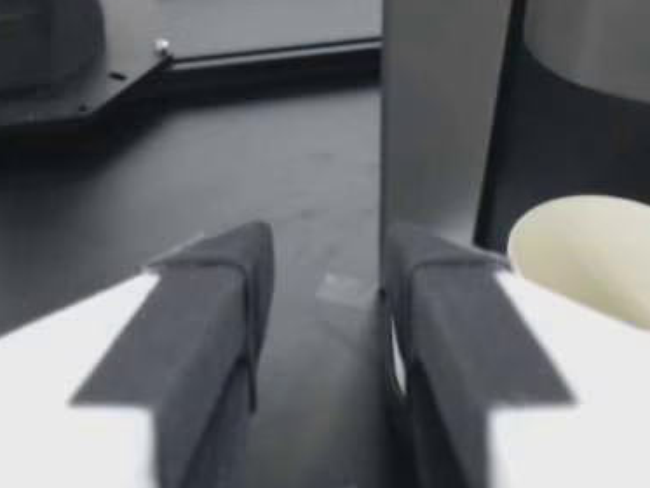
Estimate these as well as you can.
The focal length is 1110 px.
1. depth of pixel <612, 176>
47 cm
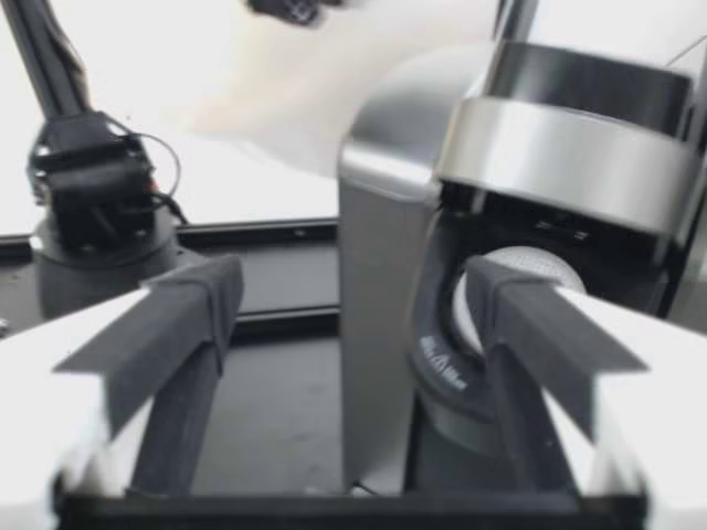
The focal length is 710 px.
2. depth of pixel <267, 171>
97 cm
